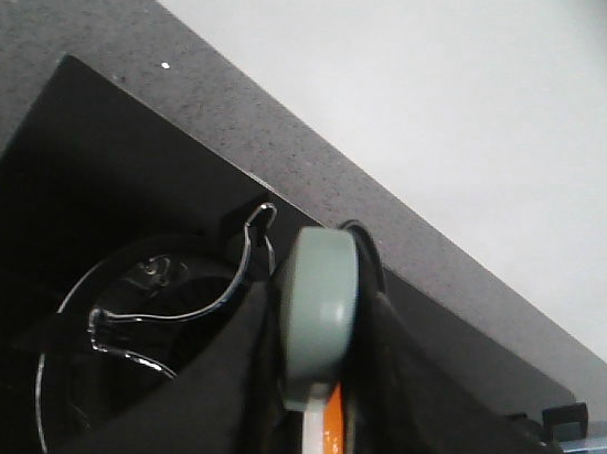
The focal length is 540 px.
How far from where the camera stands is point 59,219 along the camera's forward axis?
0.308 meters

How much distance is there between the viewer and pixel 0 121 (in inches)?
12.05

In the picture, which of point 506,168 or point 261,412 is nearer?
point 261,412

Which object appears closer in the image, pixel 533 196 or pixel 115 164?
pixel 115 164

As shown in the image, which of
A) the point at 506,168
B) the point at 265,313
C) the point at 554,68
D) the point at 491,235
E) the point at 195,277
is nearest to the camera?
the point at 265,313

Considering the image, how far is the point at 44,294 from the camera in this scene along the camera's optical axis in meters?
0.288

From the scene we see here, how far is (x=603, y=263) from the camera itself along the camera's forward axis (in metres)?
0.648

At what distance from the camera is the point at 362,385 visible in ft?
0.335

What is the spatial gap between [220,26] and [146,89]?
0.095m

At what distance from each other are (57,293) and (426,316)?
367 mm

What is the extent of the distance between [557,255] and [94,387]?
21.73 inches

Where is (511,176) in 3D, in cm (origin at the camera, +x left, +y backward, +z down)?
(-21.0, -54.1, -5.1)

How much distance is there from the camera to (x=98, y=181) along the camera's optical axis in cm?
33.4

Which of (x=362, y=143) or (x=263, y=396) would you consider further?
(x=362, y=143)

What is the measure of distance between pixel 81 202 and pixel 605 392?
823mm

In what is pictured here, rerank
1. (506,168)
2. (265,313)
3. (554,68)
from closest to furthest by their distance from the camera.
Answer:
(265,313) < (554,68) < (506,168)

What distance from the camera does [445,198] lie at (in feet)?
1.926

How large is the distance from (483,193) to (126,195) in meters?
0.377

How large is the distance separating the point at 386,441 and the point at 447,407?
12 mm

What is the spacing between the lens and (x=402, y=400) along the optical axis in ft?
0.252

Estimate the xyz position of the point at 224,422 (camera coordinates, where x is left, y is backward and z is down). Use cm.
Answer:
(0.9, -6.7, 2.3)

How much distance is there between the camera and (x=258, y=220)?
32.6 centimetres

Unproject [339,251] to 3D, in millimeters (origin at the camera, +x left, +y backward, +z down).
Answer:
(-8, -117, 5)
